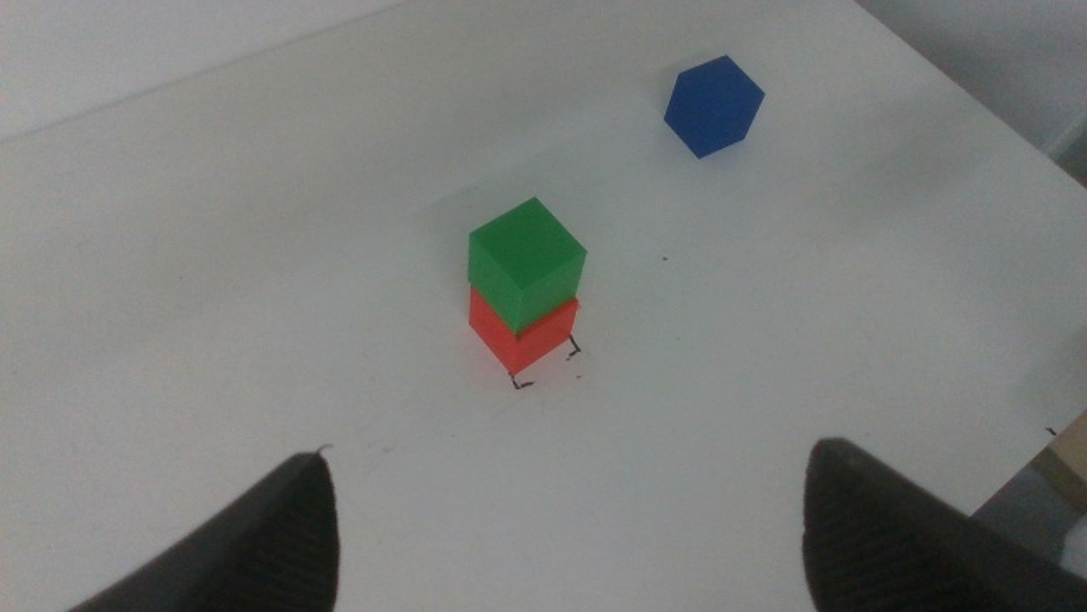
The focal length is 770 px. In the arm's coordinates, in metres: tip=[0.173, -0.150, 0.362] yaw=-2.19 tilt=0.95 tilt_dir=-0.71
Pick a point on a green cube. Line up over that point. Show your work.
Green cube: pixel (529, 260)
Where the gripper would land: below the picture
Error right in the picture: about 0.017 m
Error up in the picture: about 0.214 m
Picture right, in the arm's axes = (cos(yaw), sin(yaw)) = (cos(-2.19), sin(-2.19)) = (-0.580, -0.814)
Picture up, in the arm's axes = (-sin(yaw), cos(yaw)) = (0.814, -0.580)
Move = error right * picture right + error up * picture up = 0.017 * (-0.580, -0.814) + 0.214 * (0.814, -0.580) = (0.164, -0.138) m
Goal = tip + move = (0.173, -0.150) + (0.164, -0.138) = (0.337, -0.288) m
Distance to move = sqrt(0.164^2 + (-0.138)^2) = 0.214 m
Already lined up (within 0.02 m)? 0.214 >= 0.02, so no
